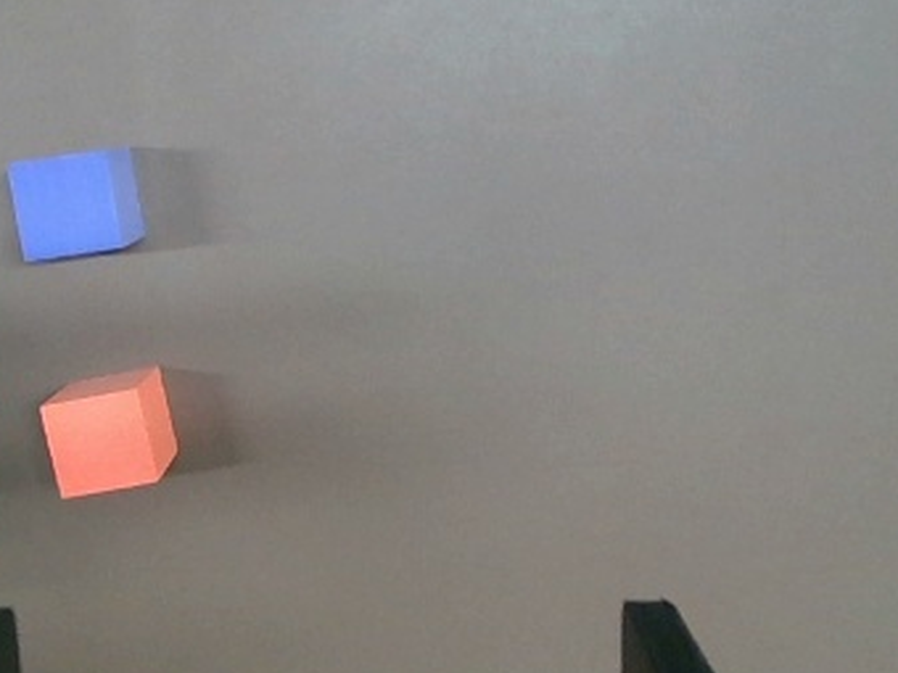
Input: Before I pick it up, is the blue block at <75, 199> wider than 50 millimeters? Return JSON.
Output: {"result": true}
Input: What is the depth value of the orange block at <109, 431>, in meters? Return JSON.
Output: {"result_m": 0.624}
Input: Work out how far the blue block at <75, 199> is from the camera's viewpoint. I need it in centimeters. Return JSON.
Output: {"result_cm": 60.3}
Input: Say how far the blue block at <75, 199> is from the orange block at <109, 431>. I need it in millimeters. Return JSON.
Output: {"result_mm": 143}
